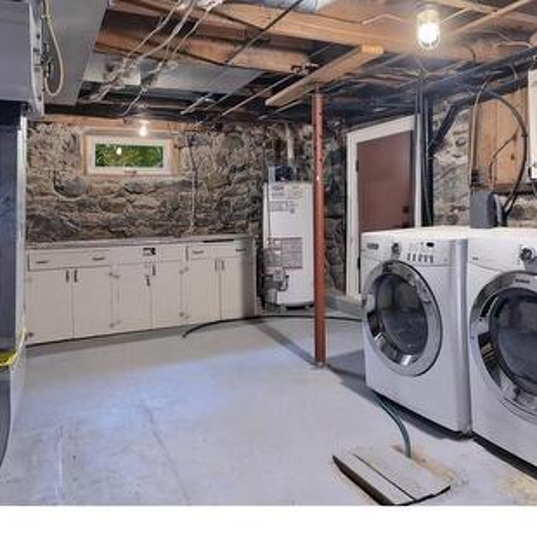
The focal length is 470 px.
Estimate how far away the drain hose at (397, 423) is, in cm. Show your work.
Endpoints: (378, 394), (410, 457)
Physical span ≈ 35.5 cm
Span in pixels = √((410 − 378)² + (457 − 394)²) = 71 px
Depth = focal length × physical span / span in pixels = 470 × 35.5 / 71 = 235.0 cm
